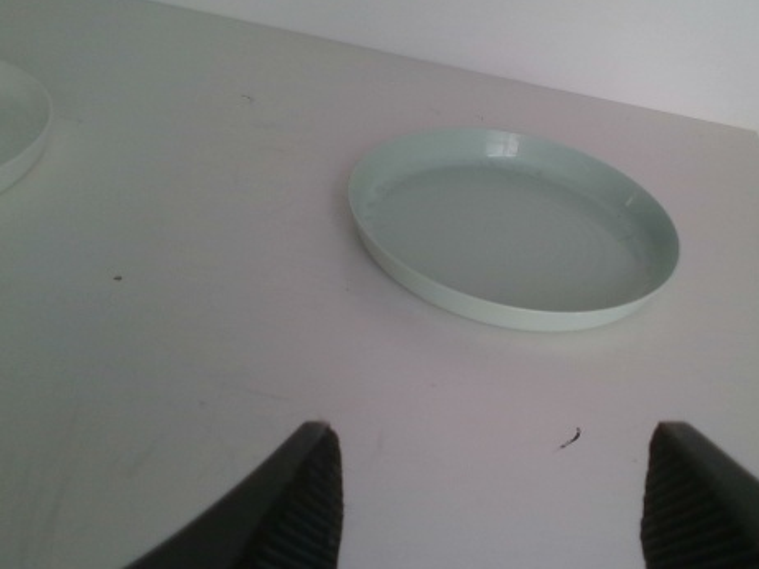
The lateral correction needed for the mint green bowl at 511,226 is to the right.
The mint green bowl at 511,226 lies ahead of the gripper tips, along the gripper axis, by 31.2cm.
